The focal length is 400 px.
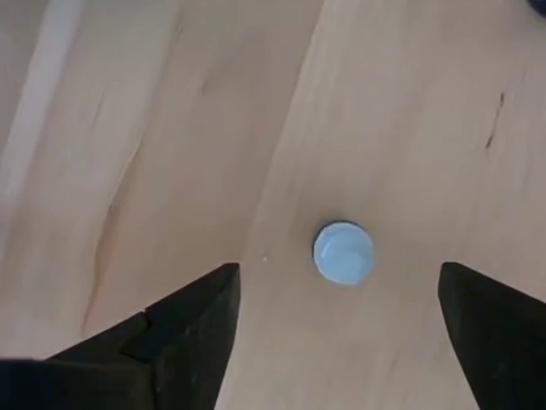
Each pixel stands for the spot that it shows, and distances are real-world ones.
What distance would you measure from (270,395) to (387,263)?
6.6 centimetres

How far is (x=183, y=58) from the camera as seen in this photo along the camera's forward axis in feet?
0.479

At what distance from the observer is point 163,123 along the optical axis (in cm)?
14.7

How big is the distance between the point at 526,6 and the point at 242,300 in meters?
0.149

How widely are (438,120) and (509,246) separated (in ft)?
0.175

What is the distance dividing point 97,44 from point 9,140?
4.7 cm

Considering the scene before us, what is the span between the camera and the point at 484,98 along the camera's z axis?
0.455ft

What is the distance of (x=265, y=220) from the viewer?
14.5 centimetres

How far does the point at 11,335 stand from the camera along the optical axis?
0.153m

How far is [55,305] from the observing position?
0.497 ft

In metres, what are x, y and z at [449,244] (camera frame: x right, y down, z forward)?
(0.065, 0.015, 0.141)

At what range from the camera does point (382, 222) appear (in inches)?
5.61

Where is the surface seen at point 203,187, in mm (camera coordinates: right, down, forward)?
(-25, -6, 147)

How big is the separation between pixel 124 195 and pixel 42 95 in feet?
0.152

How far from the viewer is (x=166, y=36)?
0.146 meters

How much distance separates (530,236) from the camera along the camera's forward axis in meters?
0.139

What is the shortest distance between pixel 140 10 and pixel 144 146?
4.9cm

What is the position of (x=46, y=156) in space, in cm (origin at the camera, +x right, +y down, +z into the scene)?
(-8.1, -1.7, 15.0)
